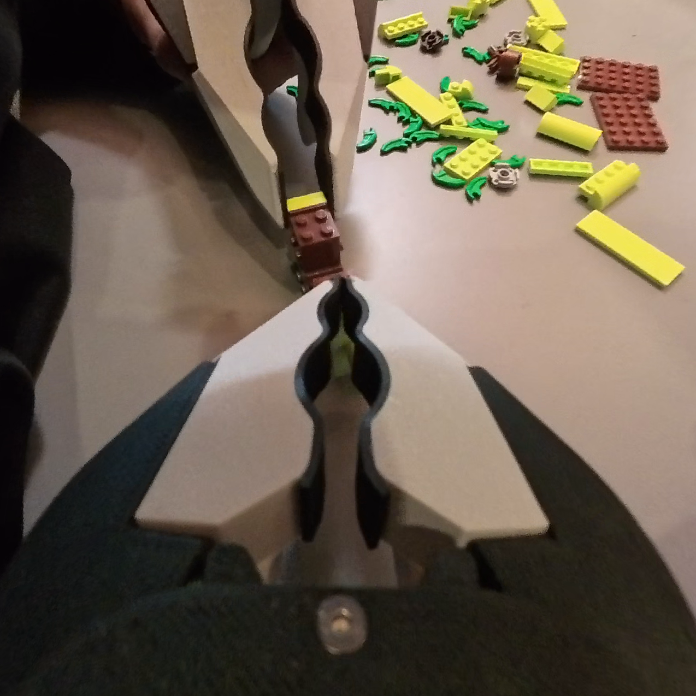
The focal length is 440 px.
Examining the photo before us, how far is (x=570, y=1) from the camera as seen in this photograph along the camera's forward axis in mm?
317

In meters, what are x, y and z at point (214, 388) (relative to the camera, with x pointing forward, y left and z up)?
(0.089, 0.027, -0.008)

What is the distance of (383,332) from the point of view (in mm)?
106

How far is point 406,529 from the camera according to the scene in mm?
73

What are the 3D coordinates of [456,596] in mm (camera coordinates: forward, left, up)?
(55, -13, -29)

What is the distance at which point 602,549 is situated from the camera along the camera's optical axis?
2.50 inches

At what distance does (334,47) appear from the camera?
0.17 metres

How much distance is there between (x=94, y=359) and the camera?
0.615 ft

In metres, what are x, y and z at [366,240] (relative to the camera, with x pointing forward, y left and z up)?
(0.216, -0.009, 0.055)

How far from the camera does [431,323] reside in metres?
0.20

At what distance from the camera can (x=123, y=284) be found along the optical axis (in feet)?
0.67

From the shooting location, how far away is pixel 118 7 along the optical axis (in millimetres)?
220
